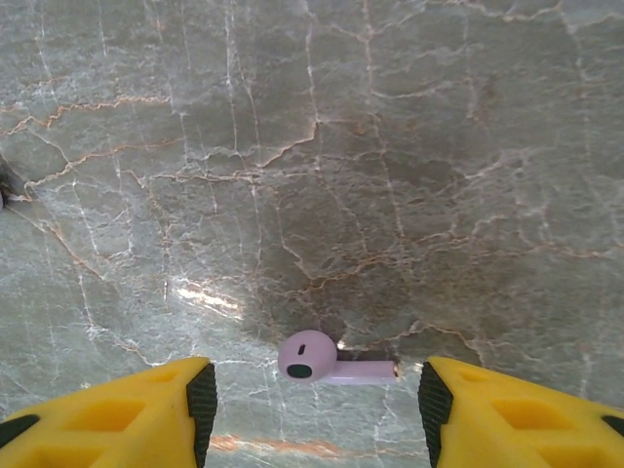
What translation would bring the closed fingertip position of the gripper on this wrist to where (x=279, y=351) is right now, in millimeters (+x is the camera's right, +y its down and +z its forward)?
(-11, 0, 18)

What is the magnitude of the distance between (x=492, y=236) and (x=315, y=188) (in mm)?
46

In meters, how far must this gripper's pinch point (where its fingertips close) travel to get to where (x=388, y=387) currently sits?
0.026

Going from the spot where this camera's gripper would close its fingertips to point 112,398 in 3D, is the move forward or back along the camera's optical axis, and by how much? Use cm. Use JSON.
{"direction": "back", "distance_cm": 2.3}

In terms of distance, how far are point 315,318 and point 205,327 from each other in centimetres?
3.5

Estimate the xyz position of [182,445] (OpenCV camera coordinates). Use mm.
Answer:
(-26, 41, 73)

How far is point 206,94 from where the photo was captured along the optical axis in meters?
0.100

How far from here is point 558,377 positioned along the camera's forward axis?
0.315 ft

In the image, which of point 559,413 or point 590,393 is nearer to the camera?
point 559,413

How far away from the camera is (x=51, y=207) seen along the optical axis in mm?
118

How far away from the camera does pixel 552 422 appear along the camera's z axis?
66mm

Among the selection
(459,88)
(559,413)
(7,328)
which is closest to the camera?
(559,413)

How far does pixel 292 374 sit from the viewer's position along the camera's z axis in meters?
0.100

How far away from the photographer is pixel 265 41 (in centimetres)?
9.4

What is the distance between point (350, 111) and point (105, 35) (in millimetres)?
71

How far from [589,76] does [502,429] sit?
0.245 feet

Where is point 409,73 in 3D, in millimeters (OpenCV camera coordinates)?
(22, -37, 89)

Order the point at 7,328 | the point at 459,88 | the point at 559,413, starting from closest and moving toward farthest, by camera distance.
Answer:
the point at 559,413 → the point at 459,88 → the point at 7,328

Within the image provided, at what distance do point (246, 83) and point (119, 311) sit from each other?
0.081 m

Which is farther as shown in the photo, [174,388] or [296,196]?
[296,196]

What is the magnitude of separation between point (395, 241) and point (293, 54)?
2.09 inches

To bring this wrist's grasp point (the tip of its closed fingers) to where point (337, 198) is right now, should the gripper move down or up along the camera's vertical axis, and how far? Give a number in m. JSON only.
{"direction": "up", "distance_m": 0.044}

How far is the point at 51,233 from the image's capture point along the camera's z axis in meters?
0.120

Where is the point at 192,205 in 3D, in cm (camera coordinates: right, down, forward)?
(-3.5, -0.7, 10.8)

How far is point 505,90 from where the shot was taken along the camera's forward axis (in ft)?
0.281

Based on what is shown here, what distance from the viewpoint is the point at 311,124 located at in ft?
0.316

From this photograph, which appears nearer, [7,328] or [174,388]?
[174,388]
